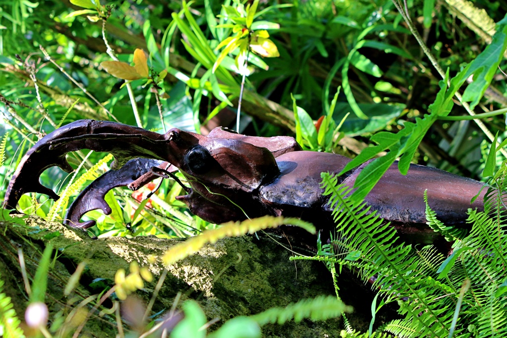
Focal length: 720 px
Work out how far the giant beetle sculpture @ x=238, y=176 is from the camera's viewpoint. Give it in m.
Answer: ~1.807 metres.
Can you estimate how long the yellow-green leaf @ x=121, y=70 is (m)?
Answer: ~0.129 metres.
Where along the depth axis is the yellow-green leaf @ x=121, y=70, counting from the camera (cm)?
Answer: ~207.6 centimetres.
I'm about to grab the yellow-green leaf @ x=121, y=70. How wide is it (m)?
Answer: ~0.048 metres.
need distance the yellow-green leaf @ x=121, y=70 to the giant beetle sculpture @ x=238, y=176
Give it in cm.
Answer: ~53.2 centimetres.
